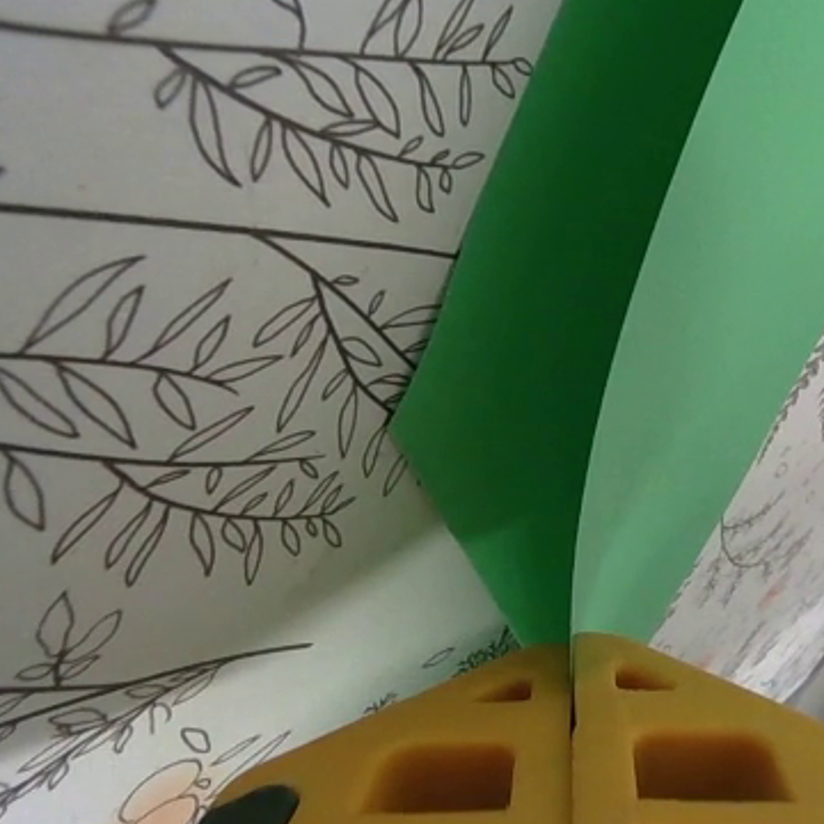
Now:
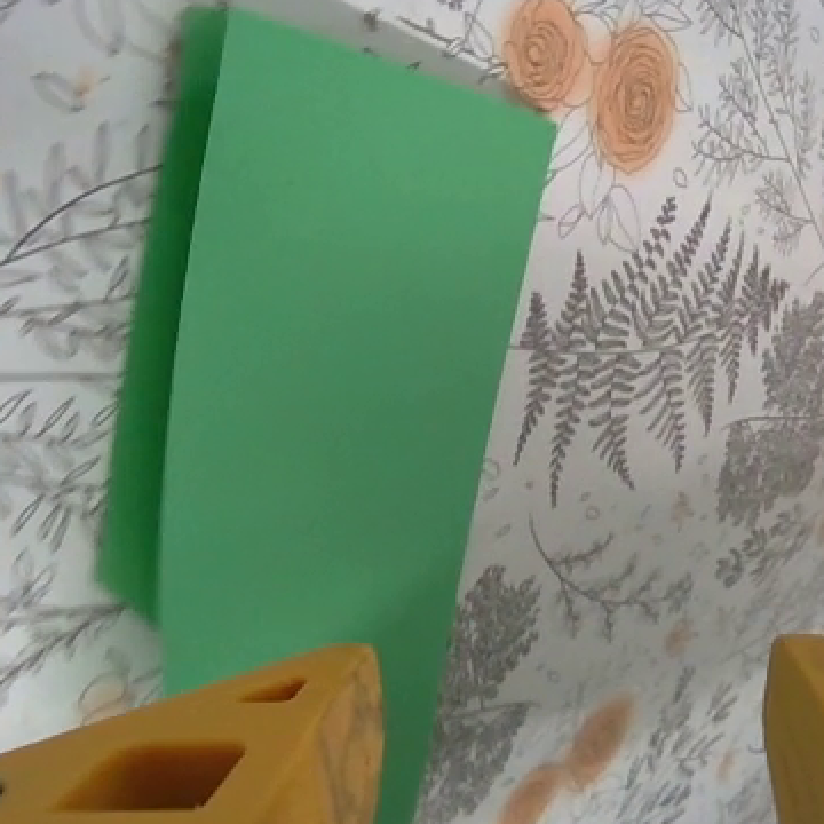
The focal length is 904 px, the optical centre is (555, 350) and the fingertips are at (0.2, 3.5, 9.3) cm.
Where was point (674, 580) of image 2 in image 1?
[799, 536]
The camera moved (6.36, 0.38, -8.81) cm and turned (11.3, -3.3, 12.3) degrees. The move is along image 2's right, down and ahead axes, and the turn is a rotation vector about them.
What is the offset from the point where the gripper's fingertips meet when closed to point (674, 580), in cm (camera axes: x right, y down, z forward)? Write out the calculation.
In image 1: (799, 536)
Lens distortion: small
Corrected for the turn = (799, 536) rotated by (-11.3, 3.3, -12.3) degrees = (928, 668)
Disparity in x = 928 - 674 = 254 px
Pixels from centre = 928 - 555 = 373 px
Depth = (focal length * move right - pixels from centre * move ahead) / disparity = (904 * 6.36 - 373 * (-8.81)) / 254 = (5749.44 - (-3286.13)) / 254 = 9035.57 / 254 = 35.6 cm
Right of the camera = (x - centre x) * depth / focal length = (674 - 555) * 35.6 / 904 = 4.7 cm
Down from the camera = (y - centre y) * depth / focal length = (580 - 350) * 35.6 / 904 = 9.1 cm
From the fingertips = (right, down, depth) - fingertips = (4.7, 9.1, 35.6) - (0.2, 3.5, 9.3) = (4.5, 5.6, 26.3) cm
If I closed now, would that point be between the fingertips? no
